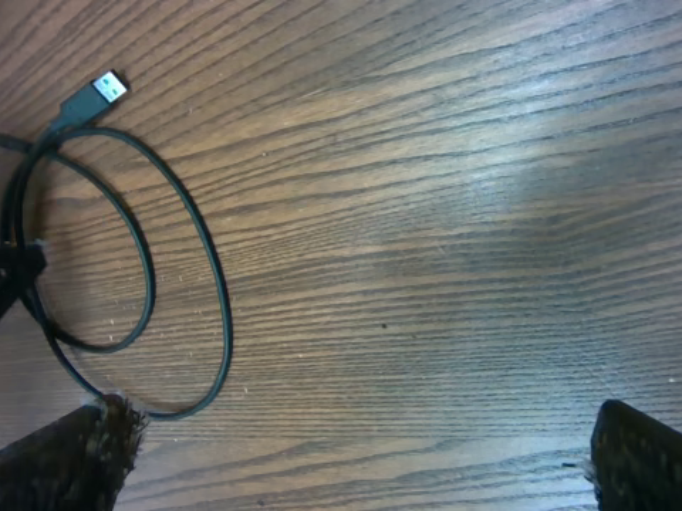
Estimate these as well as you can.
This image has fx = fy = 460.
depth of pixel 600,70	15.4 cm
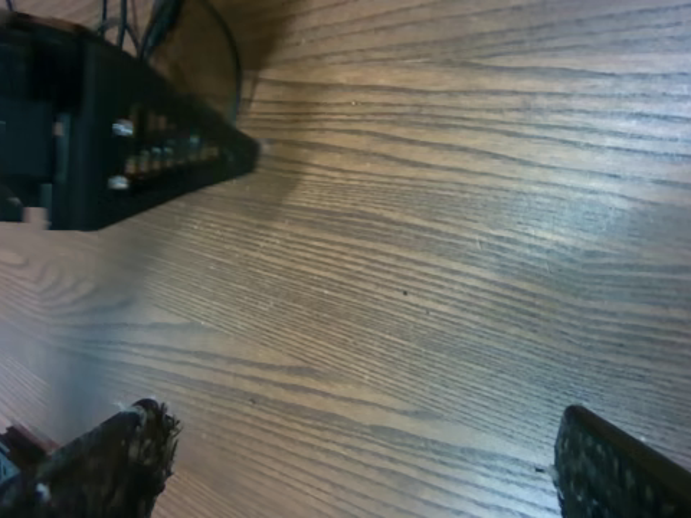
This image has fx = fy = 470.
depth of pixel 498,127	19.1 cm
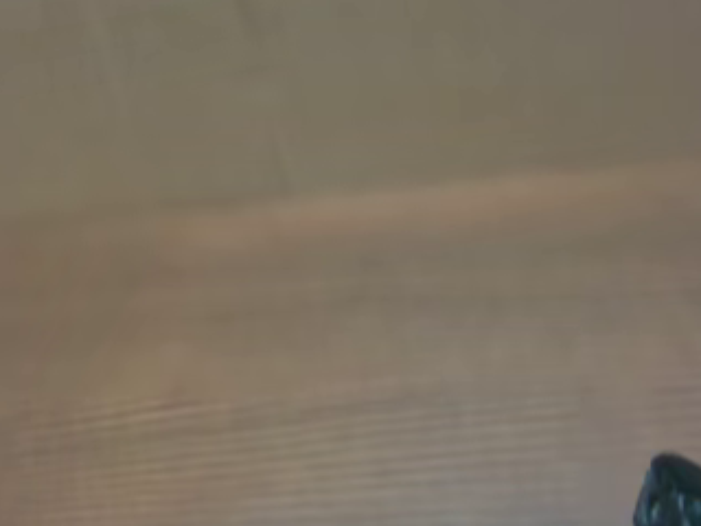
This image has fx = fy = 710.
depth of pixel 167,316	57.1 cm
